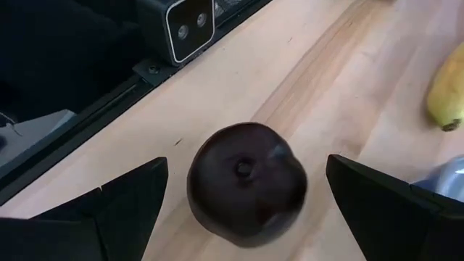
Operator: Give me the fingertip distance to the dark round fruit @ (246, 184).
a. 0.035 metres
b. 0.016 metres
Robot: b
